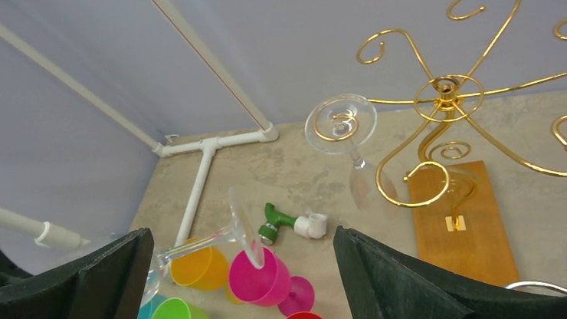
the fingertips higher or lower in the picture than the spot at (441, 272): higher
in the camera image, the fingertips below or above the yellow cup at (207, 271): above
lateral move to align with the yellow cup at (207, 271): 6.4 cm to the left
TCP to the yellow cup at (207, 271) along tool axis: 16.1 cm
